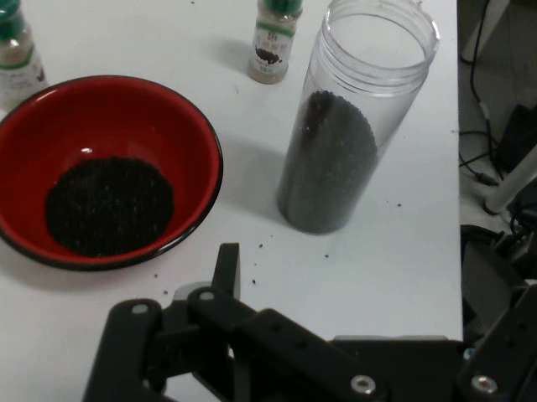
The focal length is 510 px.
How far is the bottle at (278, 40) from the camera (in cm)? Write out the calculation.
True size ≈ 3.2 cm
Edge pixels: (254, 37), (291, 43)
Size in the image = √((291 - 254)² + (43 - 37)²) = 37 px
Depth = focal length × true size / size in the image = 510 × 3.2 / 37 = 44.1 cm
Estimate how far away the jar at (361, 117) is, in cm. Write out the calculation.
True size ≈ 5.8 cm
Edge pixels: (302, 95), (395, 130)
Size in the image = √((395 - 302)² + (130 - 95)²) = 99 px
Depth = focal length × true size / size in the image = 510 × 5.8 / 99 = 29.9 cm
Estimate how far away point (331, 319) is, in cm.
36.4
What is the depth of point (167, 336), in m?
0.124
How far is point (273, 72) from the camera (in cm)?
46.6
